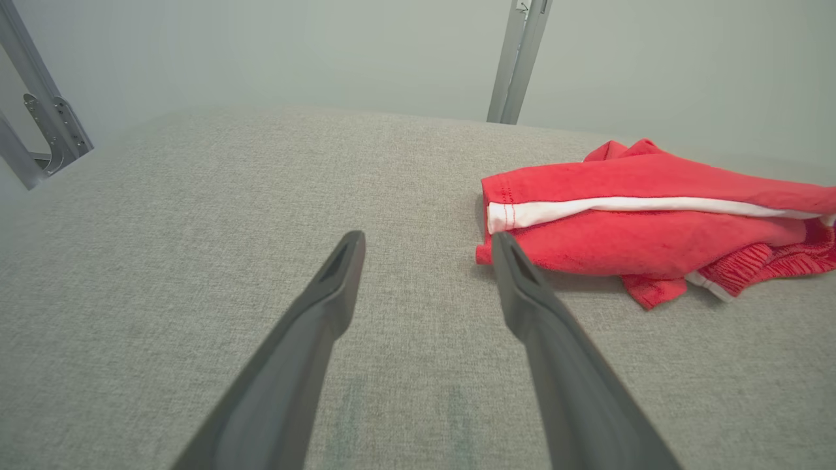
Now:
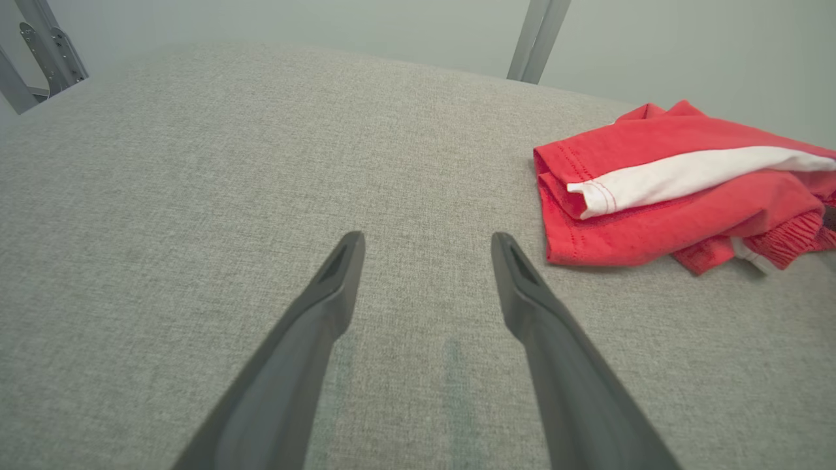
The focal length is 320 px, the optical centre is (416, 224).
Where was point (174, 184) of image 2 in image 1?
[172, 257]
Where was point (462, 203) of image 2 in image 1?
[441, 255]
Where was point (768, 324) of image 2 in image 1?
[740, 350]
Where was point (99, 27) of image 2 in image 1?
[99, 93]
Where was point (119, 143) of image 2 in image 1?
[120, 219]
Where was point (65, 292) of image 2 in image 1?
[74, 370]
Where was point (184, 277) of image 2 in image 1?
[183, 349]
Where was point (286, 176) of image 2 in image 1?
[276, 241]
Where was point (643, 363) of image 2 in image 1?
hidden
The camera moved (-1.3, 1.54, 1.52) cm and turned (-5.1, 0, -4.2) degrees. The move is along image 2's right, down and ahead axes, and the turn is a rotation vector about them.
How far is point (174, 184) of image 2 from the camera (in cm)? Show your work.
Match in image 1: (172, 257)
Lens distortion: small
Without the rotation = (172, 257) rotated by (5.1, 0, 4.2) degrees = (172, 211)
Shift in y = 211 - 184 = 27 px
Pixels from centre = 211 - 224 = -13 px
Depth = (focal length * move down - pixels from centre * move ahead) / shift = (320 * 1.54 - (-13) * 1.52) / 27 = (492.8 - (-19.76)) / 27 = 512.56 / 27 = 19.0 cm
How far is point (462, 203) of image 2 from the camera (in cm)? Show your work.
Match in image 1: (441, 255)
Lens distortion: small
Without the rotation = (441, 255) rotated by (5.1, 0, 4.2) degrees = (440, 228)
Shift in y = 228 - 203 = 25 px
Pixels from centre = 228 - 224 = 4 px
Depth = (focal length * move down - pixels from centre * move ahead) / shift = (320 * 1.54 - 4 * 1.52) / 25 = (492.8 - 6.08) / 25 = 486.72 / 25 = 19.5 cm
